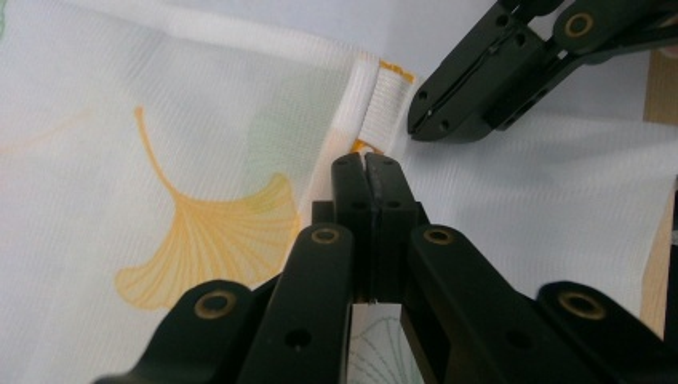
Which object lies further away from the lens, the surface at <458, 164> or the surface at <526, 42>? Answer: The surface at <458, 164>
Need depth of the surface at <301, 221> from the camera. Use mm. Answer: Approx. 111mm
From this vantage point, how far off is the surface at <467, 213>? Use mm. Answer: Approx. 117mm
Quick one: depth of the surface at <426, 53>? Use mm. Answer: Approx. 127mm
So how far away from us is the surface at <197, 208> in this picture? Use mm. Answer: Approx. 110mm
